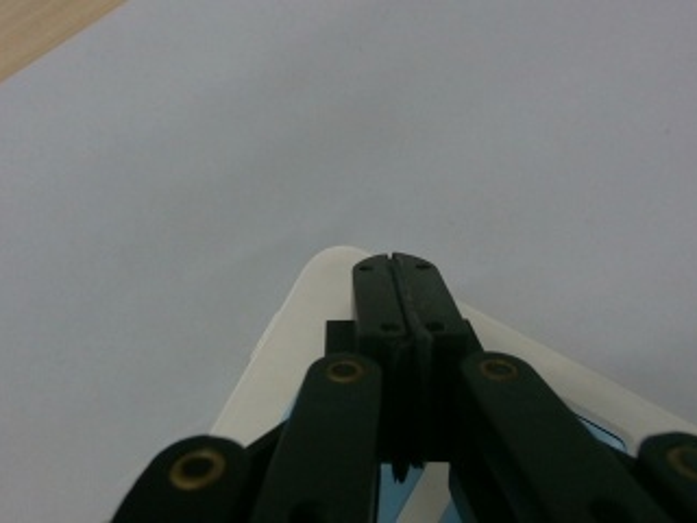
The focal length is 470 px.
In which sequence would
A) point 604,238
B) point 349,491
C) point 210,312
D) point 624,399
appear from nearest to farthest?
point 349,491
point 624,399
point 604,238
point 210,312

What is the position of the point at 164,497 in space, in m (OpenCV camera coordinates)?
(-0.020, 0.026, 0.052)

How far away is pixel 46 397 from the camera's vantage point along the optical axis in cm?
16.5

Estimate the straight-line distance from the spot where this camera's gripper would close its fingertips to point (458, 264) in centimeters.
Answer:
3.6

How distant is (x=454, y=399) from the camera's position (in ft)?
0.25

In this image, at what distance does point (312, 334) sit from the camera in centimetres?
11.7

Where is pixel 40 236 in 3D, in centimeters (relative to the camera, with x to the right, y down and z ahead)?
(-11.7, -0.9, 17.9)

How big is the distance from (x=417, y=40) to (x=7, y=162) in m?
0.17

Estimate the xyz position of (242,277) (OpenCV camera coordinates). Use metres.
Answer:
(-0.035, 0.005, 0.157)

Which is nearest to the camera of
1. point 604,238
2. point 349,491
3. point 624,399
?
point 349,491

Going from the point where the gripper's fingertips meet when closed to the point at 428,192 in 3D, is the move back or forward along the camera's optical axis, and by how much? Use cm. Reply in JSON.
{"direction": "forward", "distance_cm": 3.5}

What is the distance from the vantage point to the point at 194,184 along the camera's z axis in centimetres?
16.8

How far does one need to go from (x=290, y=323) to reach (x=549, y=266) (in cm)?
7.6

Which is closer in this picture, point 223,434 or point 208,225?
point 223,434

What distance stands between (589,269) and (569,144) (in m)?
0.04

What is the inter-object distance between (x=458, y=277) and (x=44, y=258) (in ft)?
0.49

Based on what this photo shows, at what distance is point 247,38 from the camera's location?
0.18 meters

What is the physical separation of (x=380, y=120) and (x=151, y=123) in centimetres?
8.8

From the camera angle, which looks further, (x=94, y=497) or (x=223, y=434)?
(x=94, y=497)

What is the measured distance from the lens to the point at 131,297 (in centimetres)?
16.5

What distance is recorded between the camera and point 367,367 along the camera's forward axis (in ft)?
0.24

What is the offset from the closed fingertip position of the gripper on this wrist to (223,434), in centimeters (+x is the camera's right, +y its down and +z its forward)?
(-4.2, 3.5, 0.4)

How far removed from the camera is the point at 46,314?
17.2cm

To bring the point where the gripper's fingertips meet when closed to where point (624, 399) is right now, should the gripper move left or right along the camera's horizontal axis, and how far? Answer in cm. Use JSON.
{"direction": "right", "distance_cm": 4.8}

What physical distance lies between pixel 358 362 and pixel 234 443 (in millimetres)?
23

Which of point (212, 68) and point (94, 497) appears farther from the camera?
point (212, 68)

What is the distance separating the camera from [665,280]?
12.8cm
